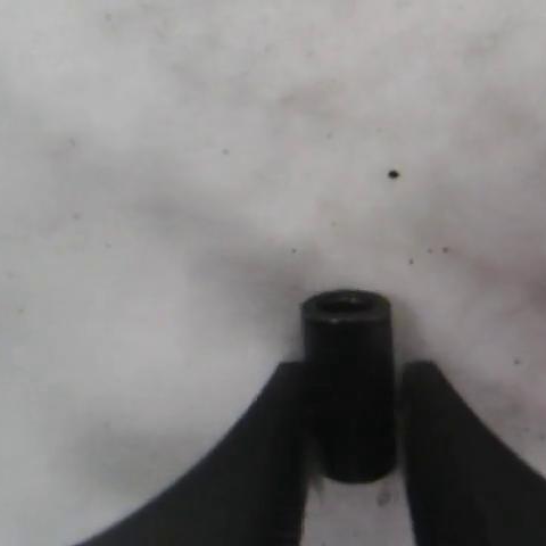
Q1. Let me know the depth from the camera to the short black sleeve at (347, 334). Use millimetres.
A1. About 103 millimetres from the camera.

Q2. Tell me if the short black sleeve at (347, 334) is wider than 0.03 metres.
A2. no

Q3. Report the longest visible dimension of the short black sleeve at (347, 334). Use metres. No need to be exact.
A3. Around 0.04 metres long.

